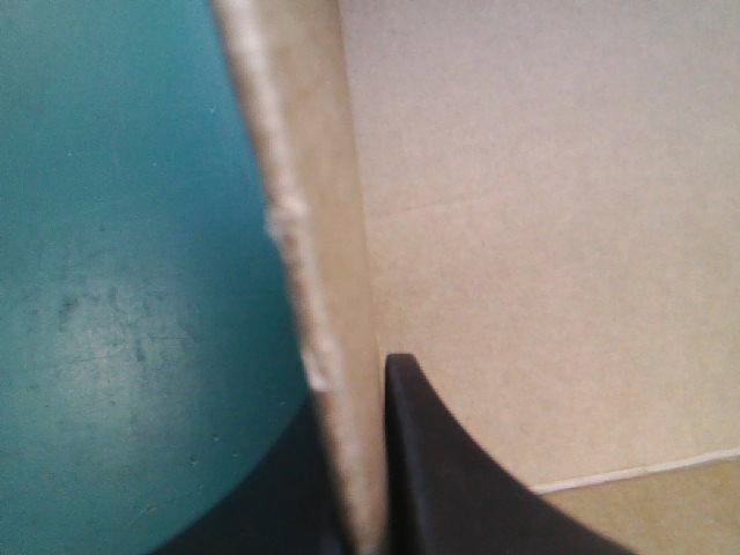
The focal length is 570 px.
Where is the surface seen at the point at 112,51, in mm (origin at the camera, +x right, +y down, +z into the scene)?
(-97, -76, 222)

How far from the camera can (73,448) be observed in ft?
0.77

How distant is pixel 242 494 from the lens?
0.233ft

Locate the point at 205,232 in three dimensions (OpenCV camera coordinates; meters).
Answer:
(-0.064, -0.006, 0.230)

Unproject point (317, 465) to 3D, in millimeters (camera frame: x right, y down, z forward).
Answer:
(-6, 29, 77)

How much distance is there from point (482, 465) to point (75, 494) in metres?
0.22

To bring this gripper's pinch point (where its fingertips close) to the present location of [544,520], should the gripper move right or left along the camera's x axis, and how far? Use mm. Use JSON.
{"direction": "right", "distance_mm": 18}

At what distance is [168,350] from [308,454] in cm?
17.0

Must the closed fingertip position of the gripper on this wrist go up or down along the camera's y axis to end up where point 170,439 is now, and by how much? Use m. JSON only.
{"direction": "down", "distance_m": 0.047}

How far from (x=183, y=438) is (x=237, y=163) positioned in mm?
115

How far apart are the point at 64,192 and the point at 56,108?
33mm

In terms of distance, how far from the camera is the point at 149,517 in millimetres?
240

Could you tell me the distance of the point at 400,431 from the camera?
3.44 inches

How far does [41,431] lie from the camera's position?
0.770ft

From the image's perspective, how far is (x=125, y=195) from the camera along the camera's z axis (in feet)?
0.74

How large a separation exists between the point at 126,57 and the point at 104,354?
118mm

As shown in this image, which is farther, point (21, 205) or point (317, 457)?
point (21, 205)

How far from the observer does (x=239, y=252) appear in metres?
0.23

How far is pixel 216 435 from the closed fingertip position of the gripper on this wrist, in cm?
14.1

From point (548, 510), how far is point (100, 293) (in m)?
0.21

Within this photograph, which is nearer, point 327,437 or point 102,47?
point 327,437

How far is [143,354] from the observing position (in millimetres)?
233

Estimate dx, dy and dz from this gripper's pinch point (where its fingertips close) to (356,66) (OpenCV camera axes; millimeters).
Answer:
(-5, -99, 93)

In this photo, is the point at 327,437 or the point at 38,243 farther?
the point at 38,243

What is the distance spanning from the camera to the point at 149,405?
23.5 centimetres
